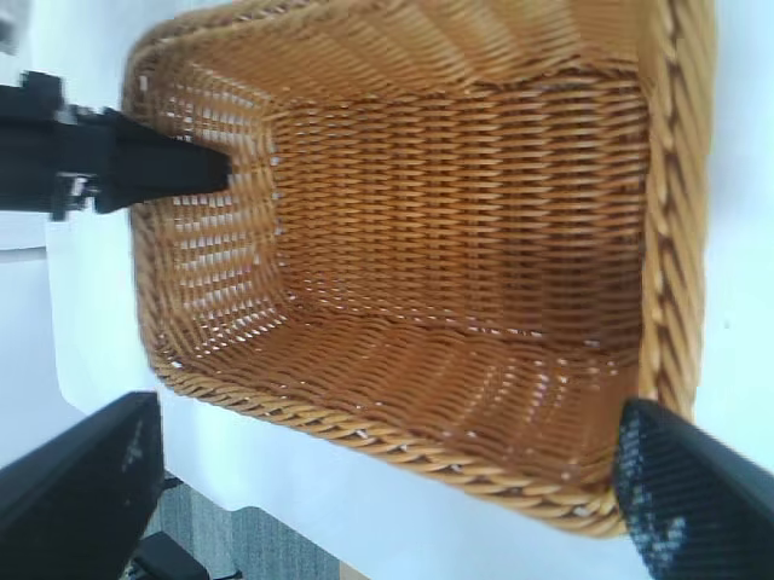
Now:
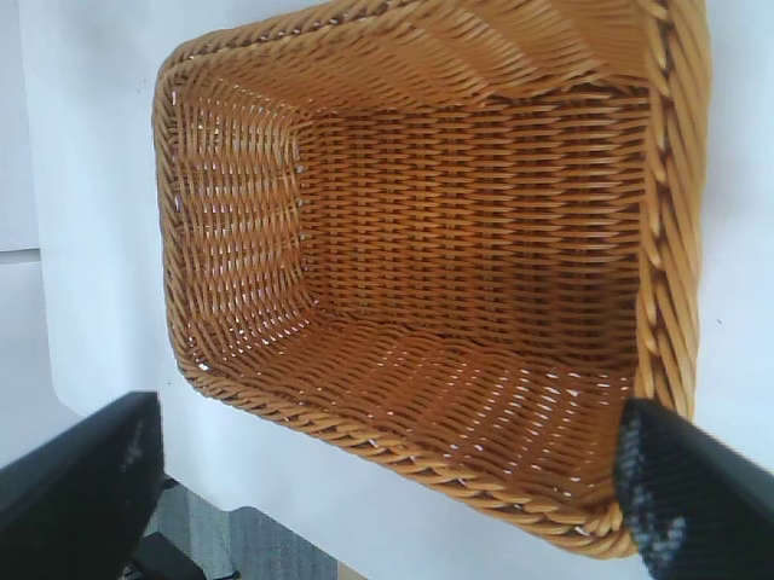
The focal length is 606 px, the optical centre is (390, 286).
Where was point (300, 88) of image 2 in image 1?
[278, 75]
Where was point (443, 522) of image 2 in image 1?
[426, 520]
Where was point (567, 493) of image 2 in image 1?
[566, 475]
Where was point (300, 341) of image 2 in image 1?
[278, 337]
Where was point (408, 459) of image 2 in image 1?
[399, 449]
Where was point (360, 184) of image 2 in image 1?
[340, 175]
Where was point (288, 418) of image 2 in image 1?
[270, 413]
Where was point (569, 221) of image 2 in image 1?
[556, 206]
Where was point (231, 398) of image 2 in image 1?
[208, 394]
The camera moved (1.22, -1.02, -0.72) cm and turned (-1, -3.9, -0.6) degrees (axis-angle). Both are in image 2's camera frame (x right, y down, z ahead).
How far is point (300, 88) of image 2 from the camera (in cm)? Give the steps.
Same point in image 1: (278, 75)
Lens distortion: small
Without the rotation = (278, 75) rotated by (1, 3.9, 0.6) degrees = (322, 64)
Shift in y = 64 - 88 = -24 px
Pixels from centre = 64 - 286 = -222 px
Depth = (focal length × move down - pixels from centre × move ahead) / shift = (606 × (-1.02) - (-222) × (-0.72)) / (-24) = (-618.12 - 159.84) / (-24) = -777.96 / (-24) = 32.4 cm
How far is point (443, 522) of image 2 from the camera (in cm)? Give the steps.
Same point in image 1: (426, 520)
Lens distortion: small
Without the rotation = (426, 520) rotated by (1, 3.9, 0.6) degrees = (465, 510)
Shift in x = 465 - 443 = 22 px
Pixels from centre = 465 - 390 = 75 px
Depth = (focal length × move right - pixels from centre × move ahead) / shift = (606 × 1.22 - 75 × (-0.72)) / 22 = (739.32 - (-54)) / 22 = 793.32 / 22 = 36.1 cm
